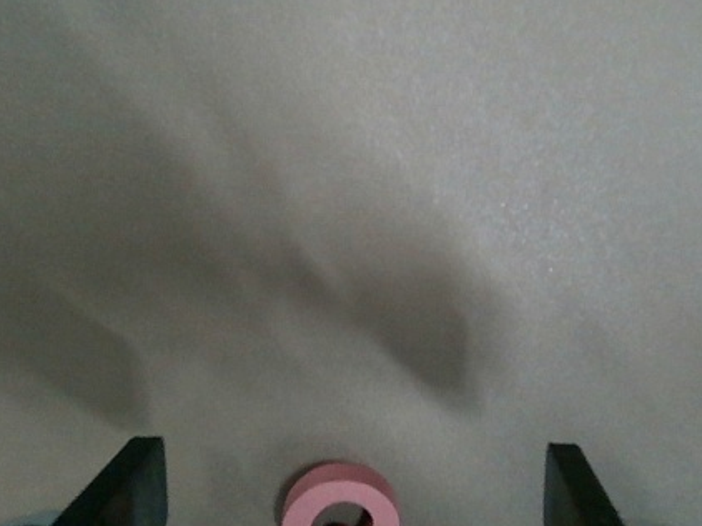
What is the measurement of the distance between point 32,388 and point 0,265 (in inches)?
1.31

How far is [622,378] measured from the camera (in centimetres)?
18.1

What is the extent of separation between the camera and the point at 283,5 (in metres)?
0.15

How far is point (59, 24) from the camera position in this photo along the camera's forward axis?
14.6 centimetres

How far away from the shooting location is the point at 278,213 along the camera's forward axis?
0.16 meters

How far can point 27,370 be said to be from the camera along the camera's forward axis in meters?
0.17

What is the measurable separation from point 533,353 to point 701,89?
8.2cm

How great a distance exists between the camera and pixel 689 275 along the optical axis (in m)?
0.17

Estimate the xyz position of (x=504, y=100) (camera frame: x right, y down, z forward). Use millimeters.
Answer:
(38, -40, 156)

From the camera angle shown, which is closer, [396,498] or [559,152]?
[559,152]

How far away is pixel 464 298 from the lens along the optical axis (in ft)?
0.56

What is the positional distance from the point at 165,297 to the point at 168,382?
0.077ft

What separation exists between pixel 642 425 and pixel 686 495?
3.1cm

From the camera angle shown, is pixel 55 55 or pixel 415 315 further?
pixel 415 315

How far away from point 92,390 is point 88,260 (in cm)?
3.5

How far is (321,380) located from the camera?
17.6 cm

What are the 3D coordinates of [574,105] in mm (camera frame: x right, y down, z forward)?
(56, -40, 157)

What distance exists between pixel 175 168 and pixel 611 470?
15.0 centimetres

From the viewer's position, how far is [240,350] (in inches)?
6.80

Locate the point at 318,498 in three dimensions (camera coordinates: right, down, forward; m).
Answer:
(-0.008, 0.063, 0.178)
